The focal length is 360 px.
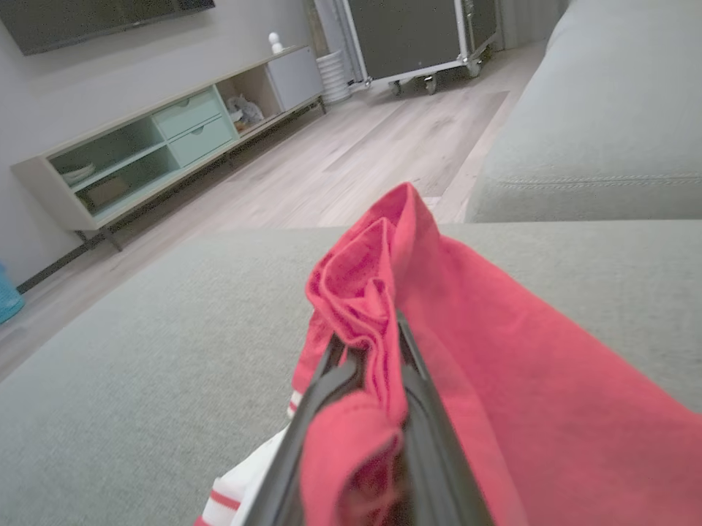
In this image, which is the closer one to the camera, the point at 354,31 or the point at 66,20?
the point at 66,20

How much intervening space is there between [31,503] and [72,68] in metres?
2.35

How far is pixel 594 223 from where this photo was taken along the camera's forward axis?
294 mm

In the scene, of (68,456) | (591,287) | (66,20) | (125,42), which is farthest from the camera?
(125,42)

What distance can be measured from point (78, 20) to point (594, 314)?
2515 mm

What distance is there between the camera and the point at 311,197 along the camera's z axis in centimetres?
159.0

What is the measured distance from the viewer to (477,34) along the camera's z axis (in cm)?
237.9

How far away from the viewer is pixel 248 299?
0.34 m

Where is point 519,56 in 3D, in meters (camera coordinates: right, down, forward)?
(1.201, -1.470, 2.593)

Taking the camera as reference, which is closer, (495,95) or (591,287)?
(591,287)

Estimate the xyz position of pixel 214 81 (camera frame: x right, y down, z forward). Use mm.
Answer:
(-771, -1028, 2145)

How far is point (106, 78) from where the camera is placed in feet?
6.67

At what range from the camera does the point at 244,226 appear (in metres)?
1.56

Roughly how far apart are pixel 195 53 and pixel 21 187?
1327 mm

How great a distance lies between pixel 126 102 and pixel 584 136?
2.40 meters

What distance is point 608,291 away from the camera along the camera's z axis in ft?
0.70

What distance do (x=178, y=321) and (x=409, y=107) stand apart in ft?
7.63

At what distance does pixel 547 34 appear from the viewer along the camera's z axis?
2818mm

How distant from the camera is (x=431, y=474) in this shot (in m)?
0.06

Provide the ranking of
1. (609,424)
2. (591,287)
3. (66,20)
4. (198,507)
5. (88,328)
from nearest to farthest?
(609,424) → (198,507) → (591,287) → (88,328) → (66,20)

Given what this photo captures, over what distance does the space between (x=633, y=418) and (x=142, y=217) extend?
8.110 feet

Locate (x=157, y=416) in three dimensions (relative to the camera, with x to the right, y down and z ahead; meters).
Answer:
(-0.137, 0.109, 0.251)

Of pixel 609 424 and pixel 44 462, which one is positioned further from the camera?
pixel 44 462
